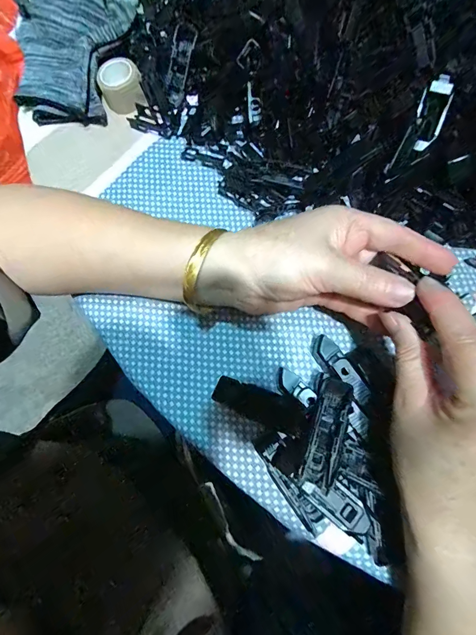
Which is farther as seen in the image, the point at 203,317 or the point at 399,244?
the point at 203,317

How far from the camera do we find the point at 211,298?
0.698ft

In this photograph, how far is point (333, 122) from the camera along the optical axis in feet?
0.89

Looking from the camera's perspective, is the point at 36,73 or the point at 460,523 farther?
the point at 36,73

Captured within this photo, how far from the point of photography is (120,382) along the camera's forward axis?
48.8 cm

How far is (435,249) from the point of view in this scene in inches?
7.98

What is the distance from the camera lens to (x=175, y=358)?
259 mm

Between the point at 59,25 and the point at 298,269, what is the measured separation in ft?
1.09

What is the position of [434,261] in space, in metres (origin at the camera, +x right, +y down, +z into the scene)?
(0.117, -0.033, 0.203)

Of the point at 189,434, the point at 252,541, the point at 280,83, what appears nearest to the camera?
the point at 189,434

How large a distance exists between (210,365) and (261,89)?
22.6cm

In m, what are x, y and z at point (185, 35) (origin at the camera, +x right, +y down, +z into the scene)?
(-0.044, -0.241, 0.291)

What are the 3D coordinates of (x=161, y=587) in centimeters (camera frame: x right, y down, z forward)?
(-5.2, 18.5, 23.4)

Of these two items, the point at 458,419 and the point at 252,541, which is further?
the point at 252,541

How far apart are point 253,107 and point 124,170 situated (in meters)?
0.12

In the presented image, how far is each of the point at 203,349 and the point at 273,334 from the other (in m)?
0.05

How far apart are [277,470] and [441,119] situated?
0.903ft

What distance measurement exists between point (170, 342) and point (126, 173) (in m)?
0.16

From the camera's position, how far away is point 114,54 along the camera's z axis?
1.009ft

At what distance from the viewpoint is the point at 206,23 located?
0.28 m

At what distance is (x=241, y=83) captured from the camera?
0.28 meters

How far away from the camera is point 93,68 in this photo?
0.990 feet

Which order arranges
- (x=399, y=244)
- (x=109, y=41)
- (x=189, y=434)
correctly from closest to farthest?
(x=399, y=244)
(x=189, y=434)
(x=109, y=41)
